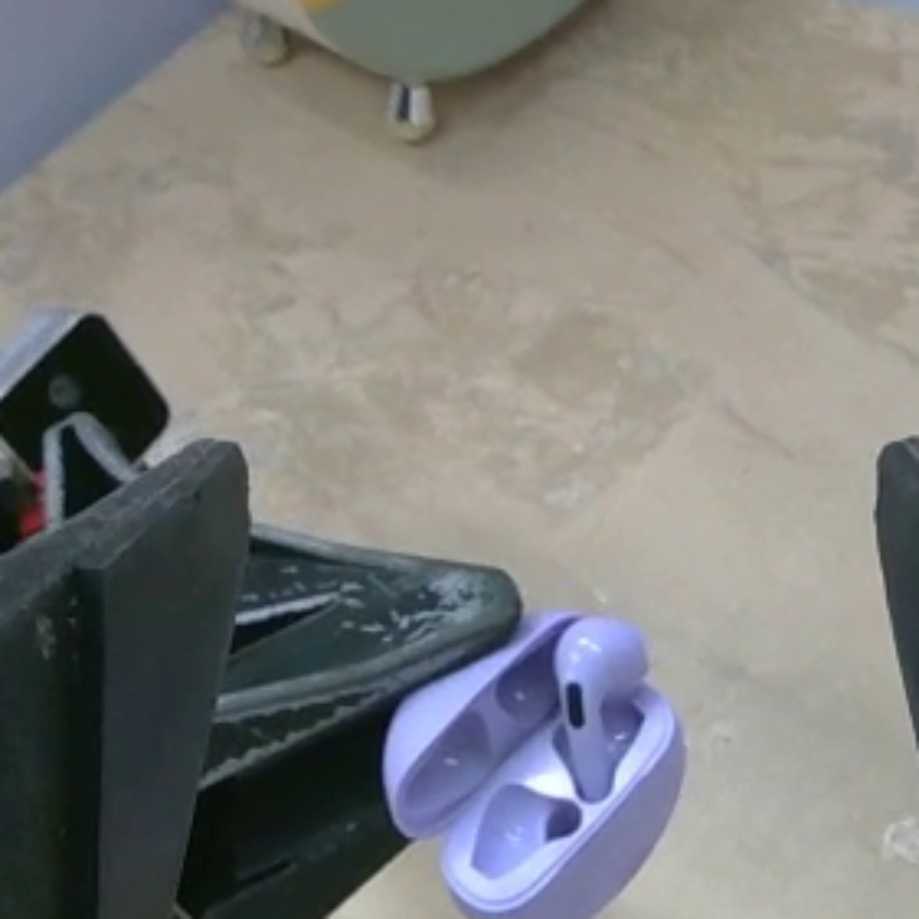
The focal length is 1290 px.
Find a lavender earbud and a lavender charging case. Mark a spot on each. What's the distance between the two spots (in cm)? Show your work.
Lavender earbud: pixel (603, 658), depth ~ 21.6 cm
Lavender charging case: pixel (537, 855), depth ~ 21.0 cm
Difference across the image ~ 3.2 cm
Depth difference = 21.6 - 21.0 = 0.6 cm
Distance = sqrt(difference across the image**2 + depth difference**2) = sqrt(3.2**2 + 0.6**2) = 3.3 cm
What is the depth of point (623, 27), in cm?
62.8
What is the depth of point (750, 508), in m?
0.428
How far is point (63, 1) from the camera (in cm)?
68.3
